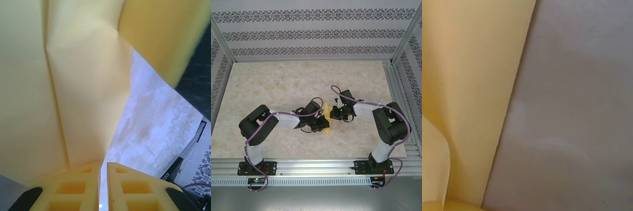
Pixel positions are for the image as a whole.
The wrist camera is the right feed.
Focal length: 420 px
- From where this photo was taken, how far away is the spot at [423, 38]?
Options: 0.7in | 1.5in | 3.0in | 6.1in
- 3.0in
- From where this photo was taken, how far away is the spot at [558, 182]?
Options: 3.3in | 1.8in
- 3.3in
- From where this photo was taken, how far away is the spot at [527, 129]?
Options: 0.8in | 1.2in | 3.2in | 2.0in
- 3.2in
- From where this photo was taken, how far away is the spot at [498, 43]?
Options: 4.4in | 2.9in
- 2.9in
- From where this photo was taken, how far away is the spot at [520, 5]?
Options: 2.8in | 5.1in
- 2.8in
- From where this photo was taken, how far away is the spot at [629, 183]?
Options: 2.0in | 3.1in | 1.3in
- 3.1in
